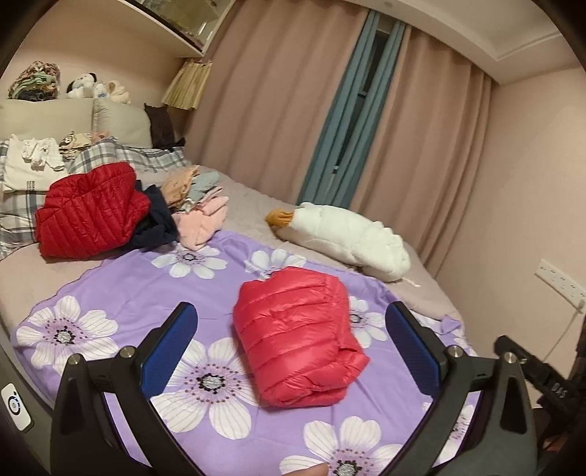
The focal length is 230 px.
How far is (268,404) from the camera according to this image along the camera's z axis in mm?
313

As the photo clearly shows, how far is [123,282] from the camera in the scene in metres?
0.441

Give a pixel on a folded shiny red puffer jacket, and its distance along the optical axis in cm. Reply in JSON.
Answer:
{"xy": [296, 337], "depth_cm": 34.3}

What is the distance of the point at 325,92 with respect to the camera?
4.057 ft

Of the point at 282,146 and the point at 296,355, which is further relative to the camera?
the point at 282,146

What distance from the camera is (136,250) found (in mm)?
568

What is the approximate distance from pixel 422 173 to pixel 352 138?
54.0cm

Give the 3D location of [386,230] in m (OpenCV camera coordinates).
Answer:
(0.386, -0.040, 0.874)

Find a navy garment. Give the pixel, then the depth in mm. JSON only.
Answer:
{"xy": [154, 227], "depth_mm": 578}

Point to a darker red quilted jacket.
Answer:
(92, 211)

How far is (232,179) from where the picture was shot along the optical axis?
1.504 meters

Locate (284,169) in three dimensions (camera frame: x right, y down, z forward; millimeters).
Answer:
(-57, -473, 1459)

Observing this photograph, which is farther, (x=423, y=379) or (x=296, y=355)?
(x=296, y=355)

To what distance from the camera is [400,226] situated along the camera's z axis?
1.449 meters

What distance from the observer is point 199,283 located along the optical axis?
1.890 ft

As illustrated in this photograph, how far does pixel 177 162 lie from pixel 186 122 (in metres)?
0.431

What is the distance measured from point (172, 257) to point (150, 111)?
1090 mm

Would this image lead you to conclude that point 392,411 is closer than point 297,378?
No

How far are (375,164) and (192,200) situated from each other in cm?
114.3

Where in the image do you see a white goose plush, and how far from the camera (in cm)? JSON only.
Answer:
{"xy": [348, 238], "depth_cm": 82.6}

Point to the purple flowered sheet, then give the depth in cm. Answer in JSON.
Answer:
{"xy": [121, 292], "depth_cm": 40.7}

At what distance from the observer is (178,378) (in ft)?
0.973
